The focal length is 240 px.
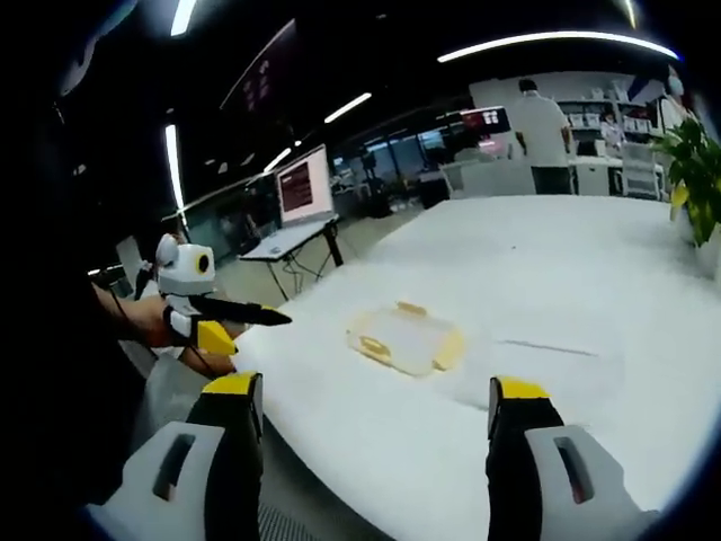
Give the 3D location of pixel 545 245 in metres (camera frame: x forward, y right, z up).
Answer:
(0.464, 0.425, 0.072)

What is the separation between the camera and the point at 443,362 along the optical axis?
291 mm

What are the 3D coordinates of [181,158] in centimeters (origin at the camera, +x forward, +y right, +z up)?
(301.8, -349.5, 216.3)

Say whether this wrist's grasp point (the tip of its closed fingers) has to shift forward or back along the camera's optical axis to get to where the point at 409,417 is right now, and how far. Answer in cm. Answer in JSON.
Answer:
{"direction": "forward", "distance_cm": 11.0}

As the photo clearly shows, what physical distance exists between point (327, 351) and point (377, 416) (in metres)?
0.173

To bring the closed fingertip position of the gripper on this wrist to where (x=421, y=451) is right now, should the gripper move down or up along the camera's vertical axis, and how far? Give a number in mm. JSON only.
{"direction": "down", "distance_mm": 127}

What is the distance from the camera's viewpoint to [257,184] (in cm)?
459.4

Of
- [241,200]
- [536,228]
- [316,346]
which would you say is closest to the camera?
[316,346]

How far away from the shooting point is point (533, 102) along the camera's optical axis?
140.7 cm

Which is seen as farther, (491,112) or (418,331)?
(491,112)

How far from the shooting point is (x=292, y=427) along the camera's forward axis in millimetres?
263

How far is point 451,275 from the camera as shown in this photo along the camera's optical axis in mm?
497

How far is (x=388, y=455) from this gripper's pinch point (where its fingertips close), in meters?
0.154

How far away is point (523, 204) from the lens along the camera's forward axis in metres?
0.779

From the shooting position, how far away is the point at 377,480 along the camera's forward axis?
0.573ft

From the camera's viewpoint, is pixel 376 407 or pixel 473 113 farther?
pixel 473 113

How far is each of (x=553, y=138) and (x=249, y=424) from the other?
263.5cm

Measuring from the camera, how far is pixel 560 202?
2.241ft

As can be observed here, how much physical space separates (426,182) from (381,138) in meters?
1.422

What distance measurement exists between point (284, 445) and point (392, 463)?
0.154 m

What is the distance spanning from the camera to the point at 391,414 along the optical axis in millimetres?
251

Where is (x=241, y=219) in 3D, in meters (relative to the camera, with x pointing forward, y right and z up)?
(4.785, -2.916, 1.261)

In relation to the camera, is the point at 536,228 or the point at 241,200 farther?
the point at 241,200

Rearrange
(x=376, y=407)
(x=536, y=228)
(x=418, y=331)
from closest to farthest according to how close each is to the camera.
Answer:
(x=376, y=407), (x=418, y=331), (x=536, y=228)

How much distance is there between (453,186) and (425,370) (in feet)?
7.392

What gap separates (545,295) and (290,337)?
0.500 meters

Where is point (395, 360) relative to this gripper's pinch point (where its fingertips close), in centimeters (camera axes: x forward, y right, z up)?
(20.2, 2.6, -6.8)
